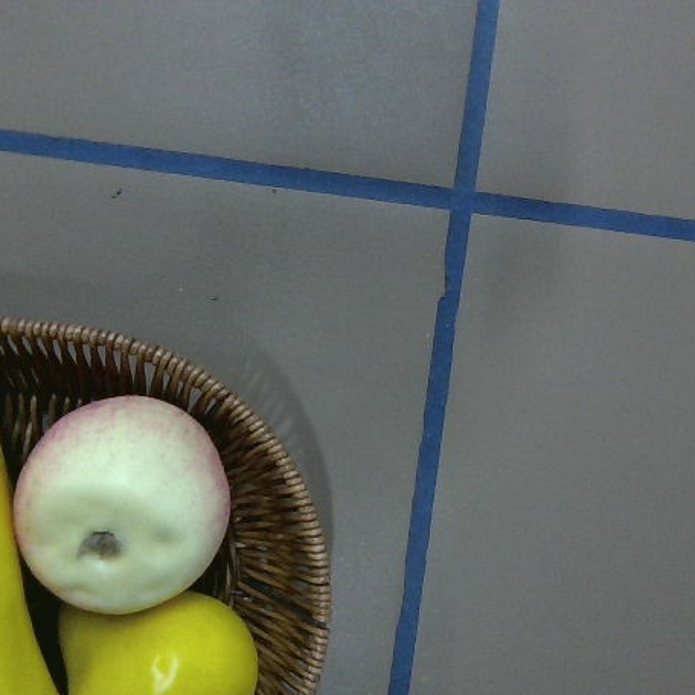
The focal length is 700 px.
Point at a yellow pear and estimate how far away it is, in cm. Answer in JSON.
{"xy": [162, 668], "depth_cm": 26.4}
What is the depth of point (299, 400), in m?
0.331
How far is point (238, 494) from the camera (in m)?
0.310
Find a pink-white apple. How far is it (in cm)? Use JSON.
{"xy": [122, 505], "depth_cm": 25.1}
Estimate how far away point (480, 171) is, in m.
0.328
